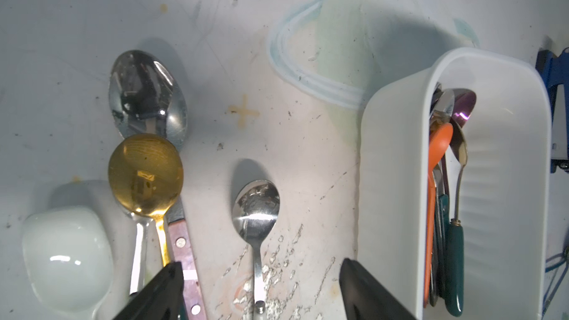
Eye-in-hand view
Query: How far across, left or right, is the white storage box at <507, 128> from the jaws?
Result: right by 23.6 centimeters
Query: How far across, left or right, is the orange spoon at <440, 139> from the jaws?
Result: right by 16.0 centimeters
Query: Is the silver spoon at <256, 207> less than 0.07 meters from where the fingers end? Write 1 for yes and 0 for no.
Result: 1
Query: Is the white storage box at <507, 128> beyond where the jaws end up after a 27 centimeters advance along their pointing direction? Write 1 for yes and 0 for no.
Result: 0
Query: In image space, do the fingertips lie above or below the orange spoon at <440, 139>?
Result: below
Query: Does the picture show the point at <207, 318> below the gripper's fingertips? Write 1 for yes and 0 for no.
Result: 1
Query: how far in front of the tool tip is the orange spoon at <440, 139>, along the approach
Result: roughly 10.8 centimeters
